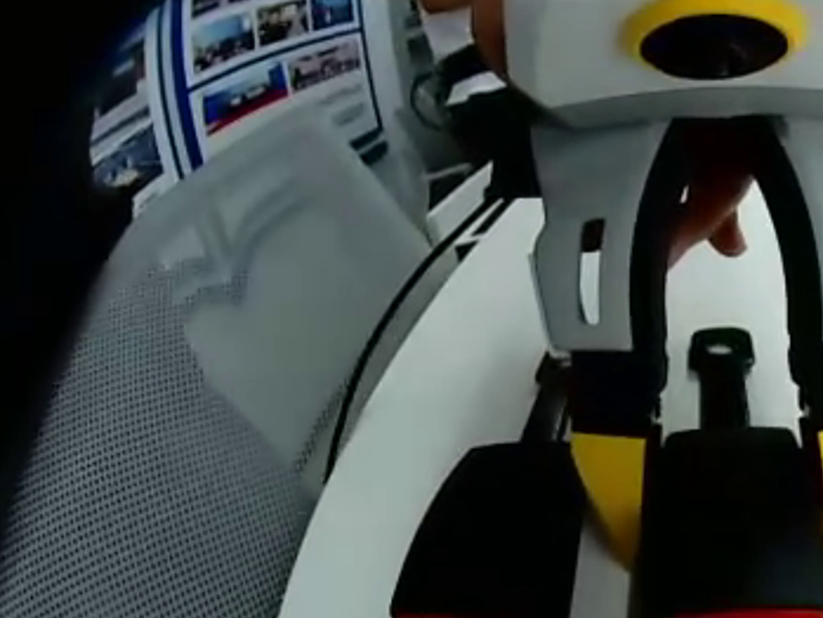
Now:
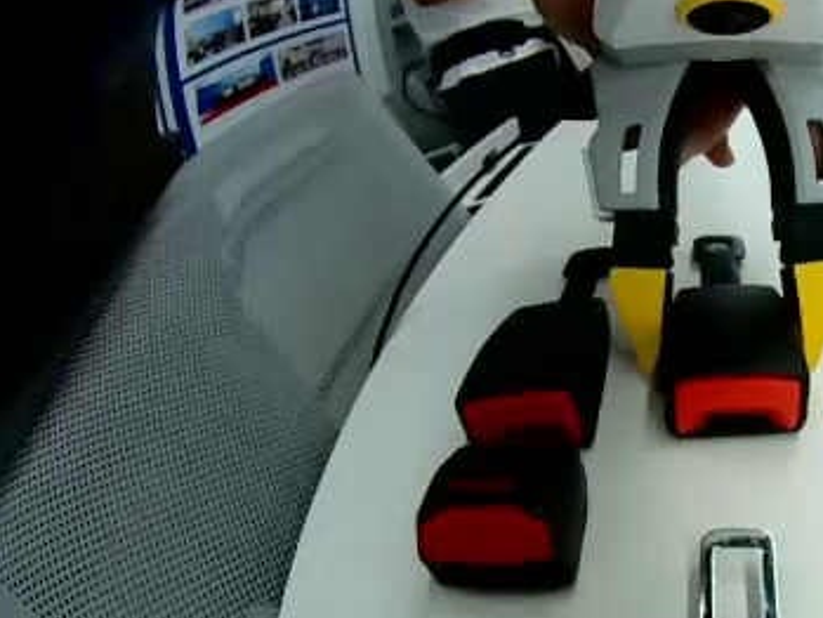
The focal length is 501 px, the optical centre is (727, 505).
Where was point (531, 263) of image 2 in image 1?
[501, 356]
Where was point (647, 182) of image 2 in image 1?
[614, 308]
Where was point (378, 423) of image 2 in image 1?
[326, 569]
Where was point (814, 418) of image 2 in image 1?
out of view
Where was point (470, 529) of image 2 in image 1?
out of view
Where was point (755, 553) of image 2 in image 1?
out of view
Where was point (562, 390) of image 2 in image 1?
out of view
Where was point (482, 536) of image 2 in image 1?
out of view
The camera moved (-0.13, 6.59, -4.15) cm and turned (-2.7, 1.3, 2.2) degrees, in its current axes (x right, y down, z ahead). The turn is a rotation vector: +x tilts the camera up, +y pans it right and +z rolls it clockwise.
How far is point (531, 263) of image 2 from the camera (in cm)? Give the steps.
Match in image 1: (501, 356)
Lens distortion: too large to triangulate
Depth ≈ 27.1 cm
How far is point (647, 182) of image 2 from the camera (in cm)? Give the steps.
Match in image 1: (614, 308)
Lens distortion: too large to triangulate
Depth ≈ 15.5 cm
